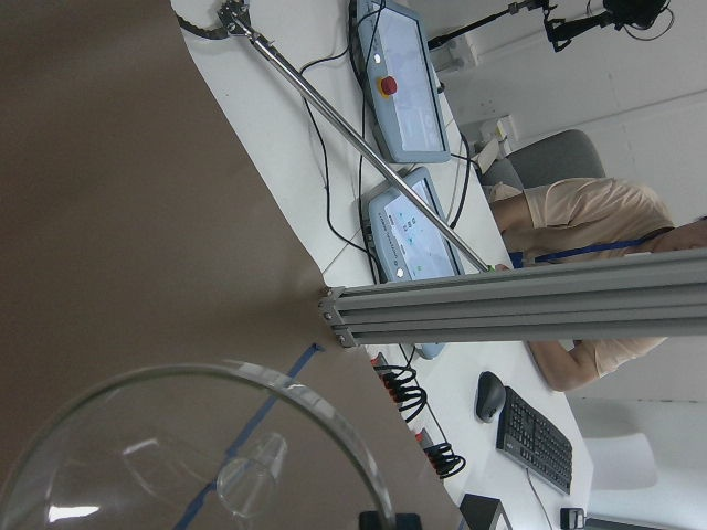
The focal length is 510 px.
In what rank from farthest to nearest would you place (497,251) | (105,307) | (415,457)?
1. (497,251)
2. (415,457)
3. (105,307)

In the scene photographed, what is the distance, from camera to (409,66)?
94.2 cm

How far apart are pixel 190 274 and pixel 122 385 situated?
22.8 cm

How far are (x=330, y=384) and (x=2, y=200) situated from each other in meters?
0.353

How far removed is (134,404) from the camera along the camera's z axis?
227mm

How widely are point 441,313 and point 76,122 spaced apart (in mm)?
345

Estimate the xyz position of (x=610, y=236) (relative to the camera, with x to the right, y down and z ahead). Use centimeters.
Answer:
(62.5, -7.4, 124.8)

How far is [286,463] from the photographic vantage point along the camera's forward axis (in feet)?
0.776

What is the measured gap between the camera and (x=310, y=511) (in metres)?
0.226

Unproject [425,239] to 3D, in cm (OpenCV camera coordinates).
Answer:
(12.9, -5.0, 91.4)

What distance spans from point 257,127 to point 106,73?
0.273 m

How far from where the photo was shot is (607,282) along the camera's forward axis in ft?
1.304

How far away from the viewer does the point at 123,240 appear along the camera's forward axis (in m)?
0.403

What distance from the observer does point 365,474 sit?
19.1 centimetres

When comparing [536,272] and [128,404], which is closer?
[128,404]

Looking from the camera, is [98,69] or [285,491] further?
[98,69]

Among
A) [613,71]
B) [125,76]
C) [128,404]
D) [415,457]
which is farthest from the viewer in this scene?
[613,71]

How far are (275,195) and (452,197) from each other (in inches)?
19.73

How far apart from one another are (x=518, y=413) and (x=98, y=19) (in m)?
1.038

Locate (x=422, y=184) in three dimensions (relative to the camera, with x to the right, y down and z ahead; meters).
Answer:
(0.125, -0.149, 0.928)

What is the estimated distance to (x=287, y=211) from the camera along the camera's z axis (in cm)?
69.5

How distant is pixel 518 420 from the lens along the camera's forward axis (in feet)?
3.630

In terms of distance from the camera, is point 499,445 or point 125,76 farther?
point 499,445
